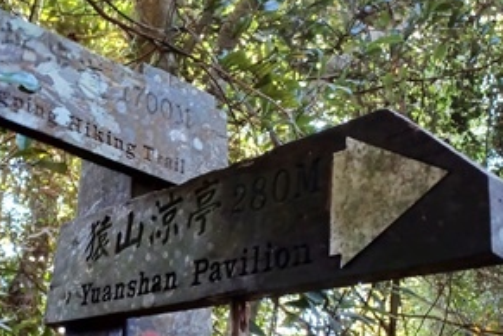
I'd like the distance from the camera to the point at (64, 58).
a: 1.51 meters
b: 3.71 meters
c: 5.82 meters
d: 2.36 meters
a
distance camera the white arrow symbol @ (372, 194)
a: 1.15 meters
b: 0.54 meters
a
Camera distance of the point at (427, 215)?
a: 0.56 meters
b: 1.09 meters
b
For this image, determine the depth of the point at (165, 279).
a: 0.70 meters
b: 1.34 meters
b
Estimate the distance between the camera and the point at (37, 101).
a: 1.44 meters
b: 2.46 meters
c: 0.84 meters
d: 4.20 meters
a
